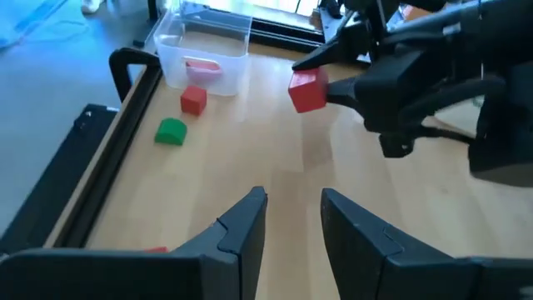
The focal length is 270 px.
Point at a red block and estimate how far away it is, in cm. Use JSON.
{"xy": [308, 87], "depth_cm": 25.6}
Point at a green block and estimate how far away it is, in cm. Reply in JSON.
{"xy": [171, 133], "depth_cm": 36.5}
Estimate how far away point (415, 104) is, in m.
0.189
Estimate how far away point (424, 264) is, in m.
0.045
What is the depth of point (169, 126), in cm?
37.1
